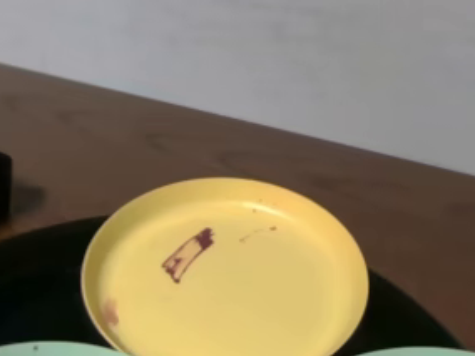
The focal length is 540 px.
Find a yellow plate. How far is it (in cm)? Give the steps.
Position in the image: (224, 279)
Endpoints: (109, 218), (343, 343)
Apparent span = sqrt((343 - 109)**2 + (343 - 218)**2) = 265 px
True span ~ 17.8 cm
Distance = focal length * true span / apparent span = 540 * 17.8 / 265 = 36.3 cm
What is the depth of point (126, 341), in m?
0.318
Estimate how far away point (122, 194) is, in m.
0.487
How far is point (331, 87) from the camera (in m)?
0.613
